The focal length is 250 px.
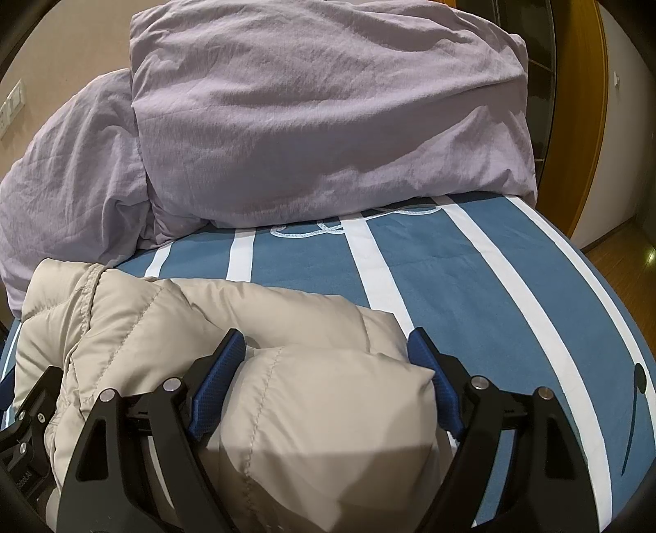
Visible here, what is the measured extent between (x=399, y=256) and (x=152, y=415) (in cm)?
22.8

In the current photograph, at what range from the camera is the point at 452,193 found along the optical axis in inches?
11.55

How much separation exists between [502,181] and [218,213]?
0.388 m

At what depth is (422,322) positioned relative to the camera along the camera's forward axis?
181 millimetres

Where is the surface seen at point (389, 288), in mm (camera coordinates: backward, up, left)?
(-211, -19, -53)

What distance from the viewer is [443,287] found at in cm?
20.2

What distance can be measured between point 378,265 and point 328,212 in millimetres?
92

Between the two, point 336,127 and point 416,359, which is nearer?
point 416,359

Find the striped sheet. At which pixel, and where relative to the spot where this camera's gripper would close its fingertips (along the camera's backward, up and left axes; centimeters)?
(472,278), offset (-7.5, 2.5, -13.2)

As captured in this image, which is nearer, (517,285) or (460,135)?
(517,285)

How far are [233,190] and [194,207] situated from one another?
0.062 metres

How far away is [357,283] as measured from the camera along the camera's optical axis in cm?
22.0

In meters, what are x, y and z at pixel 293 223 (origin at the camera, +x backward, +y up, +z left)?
(-0.300, 0.052, 0.040)

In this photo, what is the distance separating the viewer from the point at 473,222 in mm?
262

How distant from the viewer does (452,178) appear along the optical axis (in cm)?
27.3

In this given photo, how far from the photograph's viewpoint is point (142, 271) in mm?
278

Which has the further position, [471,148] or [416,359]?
[471,148]

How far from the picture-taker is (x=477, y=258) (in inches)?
8.74
